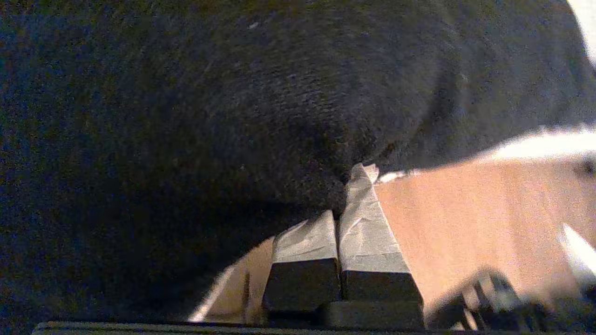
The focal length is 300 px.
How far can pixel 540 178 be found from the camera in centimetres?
152.8

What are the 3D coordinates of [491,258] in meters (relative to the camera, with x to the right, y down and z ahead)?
(0.835, 0.383, 1.297)

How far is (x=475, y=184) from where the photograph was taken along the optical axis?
1.330 m

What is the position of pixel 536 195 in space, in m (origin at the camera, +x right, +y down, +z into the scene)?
(1.179, 0.127, 1.487)

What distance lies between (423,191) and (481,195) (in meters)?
0.344

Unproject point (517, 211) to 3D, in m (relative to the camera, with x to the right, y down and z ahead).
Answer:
(1.029, 0.194, 1.411)

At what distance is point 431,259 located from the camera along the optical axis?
116.2 centimetres

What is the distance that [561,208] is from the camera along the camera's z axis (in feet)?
5.080

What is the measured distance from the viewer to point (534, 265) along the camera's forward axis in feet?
4.567

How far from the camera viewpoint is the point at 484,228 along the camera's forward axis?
130.8 cm

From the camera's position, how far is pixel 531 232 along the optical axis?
1424 mm

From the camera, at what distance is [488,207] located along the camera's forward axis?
133.8cm

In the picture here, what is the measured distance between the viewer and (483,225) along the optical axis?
4.288 ft
